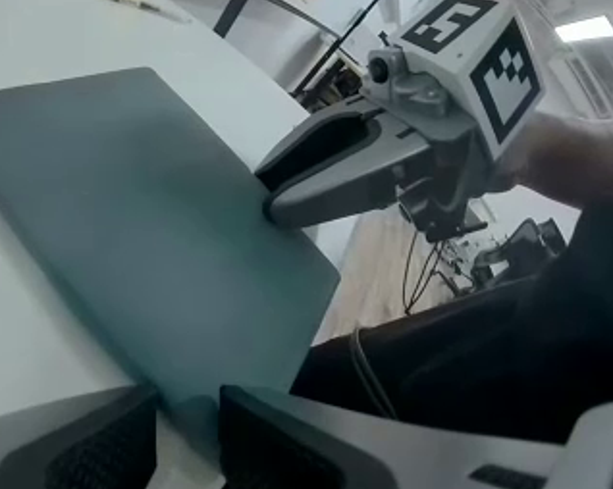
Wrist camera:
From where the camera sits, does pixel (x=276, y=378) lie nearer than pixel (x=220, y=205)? Yes.
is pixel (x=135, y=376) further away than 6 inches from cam No.
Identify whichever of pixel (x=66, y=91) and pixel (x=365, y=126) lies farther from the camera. pixel (x=365, y=126)
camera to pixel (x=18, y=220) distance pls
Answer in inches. 3.1
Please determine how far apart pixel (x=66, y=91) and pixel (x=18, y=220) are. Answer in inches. 3.8
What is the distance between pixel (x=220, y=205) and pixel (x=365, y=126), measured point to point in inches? 4.7
